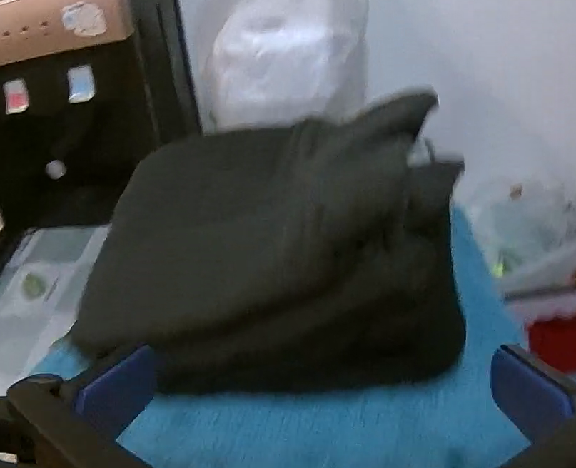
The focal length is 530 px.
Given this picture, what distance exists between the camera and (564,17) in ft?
2.42

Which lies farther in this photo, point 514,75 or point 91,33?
point 514,75

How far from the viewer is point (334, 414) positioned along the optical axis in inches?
10.45

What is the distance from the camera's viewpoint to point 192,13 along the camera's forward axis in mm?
761

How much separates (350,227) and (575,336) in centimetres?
69.9

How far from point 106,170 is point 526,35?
2.257 ft

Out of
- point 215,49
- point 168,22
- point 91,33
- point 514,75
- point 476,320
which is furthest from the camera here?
point 514,75

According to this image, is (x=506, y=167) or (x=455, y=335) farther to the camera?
(x=506, y=167)

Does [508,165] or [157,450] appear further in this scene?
[508,165]

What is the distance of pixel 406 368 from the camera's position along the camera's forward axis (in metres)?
0.26

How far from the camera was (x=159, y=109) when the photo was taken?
0.67m

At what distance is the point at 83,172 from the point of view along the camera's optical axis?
74.3 cm

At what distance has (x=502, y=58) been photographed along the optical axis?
78.8 cm

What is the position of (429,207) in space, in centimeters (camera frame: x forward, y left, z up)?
(26.0, -7.1, 1.3)

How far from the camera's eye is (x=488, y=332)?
30.1 cm

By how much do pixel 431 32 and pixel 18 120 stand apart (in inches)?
24.92

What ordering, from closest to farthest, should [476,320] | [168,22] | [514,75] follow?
[476,320] < [168,22] < [514,75]

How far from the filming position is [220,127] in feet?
1.59

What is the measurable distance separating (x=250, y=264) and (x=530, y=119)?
757 millimetres

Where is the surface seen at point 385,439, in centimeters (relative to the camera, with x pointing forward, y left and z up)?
(24.5, -4.7, -10.2)

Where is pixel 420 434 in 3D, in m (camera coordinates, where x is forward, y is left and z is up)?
(0.240, -0.063, -0.098)

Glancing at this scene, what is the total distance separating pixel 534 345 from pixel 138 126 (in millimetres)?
669

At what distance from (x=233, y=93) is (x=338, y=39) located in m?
0.10
